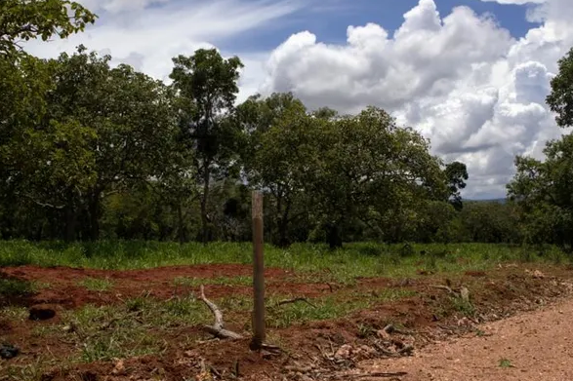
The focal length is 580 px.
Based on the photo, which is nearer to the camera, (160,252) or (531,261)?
(160,252)

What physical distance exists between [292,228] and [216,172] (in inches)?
331

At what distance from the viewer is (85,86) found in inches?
820

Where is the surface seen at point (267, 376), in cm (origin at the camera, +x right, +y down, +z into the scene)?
(-19, 192, 602)

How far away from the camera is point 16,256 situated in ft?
44.8

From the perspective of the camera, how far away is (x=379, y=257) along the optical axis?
762 inches

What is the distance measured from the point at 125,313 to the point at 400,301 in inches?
169

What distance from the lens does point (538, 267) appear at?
1778 cm

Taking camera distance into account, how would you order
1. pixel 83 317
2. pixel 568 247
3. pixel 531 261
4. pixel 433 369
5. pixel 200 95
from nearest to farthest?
1. pixel 433 369
2. pixel 83 317
3. pixel 531 261
4. pixel 200 95
5. pixel 568 247

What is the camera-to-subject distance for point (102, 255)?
51.0ft

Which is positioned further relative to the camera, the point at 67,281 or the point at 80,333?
the point at 67,281

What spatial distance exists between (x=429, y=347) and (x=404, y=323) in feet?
2.31

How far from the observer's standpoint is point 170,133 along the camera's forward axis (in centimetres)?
2103

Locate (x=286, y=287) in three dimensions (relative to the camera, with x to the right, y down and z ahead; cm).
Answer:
(1, 187, 1112)

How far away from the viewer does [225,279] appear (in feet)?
39.3

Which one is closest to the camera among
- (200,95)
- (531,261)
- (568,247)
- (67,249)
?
(67,249)

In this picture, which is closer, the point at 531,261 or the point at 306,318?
the point at 306,318

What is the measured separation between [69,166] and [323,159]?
13701 mm

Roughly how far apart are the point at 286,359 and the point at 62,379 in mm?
2276

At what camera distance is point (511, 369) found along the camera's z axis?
21.3 feet

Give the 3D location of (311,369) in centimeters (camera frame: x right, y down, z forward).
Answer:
(28, 197, 639)

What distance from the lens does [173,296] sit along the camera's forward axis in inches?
368

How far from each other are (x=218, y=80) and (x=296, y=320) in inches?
819
